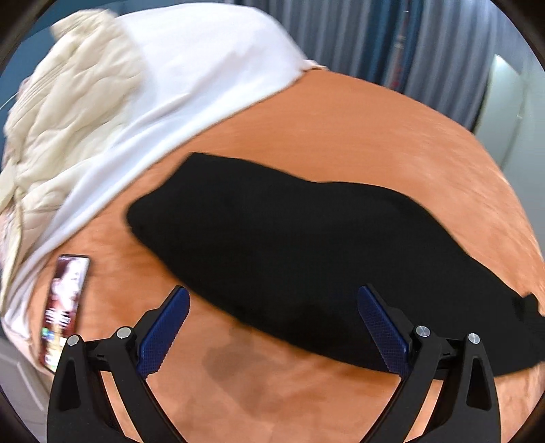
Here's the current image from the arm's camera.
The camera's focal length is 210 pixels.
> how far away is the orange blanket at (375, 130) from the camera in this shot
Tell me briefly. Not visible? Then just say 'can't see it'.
Estimated at 49.3 cm.
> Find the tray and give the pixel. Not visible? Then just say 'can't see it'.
can't see it
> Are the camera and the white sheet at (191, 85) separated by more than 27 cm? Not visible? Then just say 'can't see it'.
yep
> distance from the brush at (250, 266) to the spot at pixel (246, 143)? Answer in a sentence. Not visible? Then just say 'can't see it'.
can't see it
